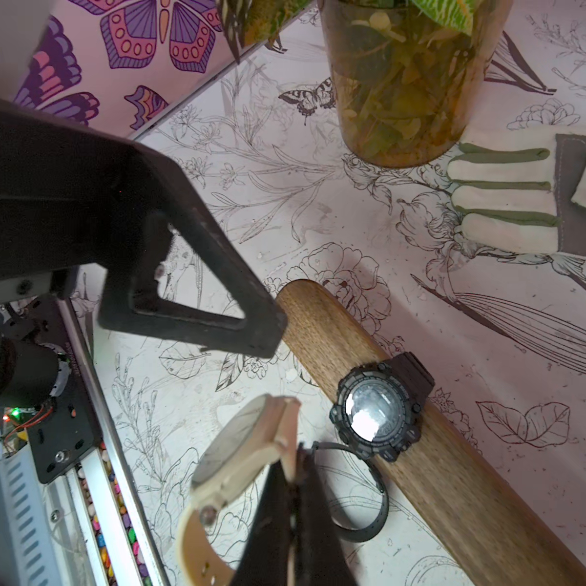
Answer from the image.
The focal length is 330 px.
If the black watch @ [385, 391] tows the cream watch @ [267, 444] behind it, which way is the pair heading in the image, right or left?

right

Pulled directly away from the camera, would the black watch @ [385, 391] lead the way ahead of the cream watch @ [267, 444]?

yes

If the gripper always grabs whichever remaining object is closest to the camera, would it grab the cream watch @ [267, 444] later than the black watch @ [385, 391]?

no

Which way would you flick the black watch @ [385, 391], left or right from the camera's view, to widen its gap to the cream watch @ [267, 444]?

right

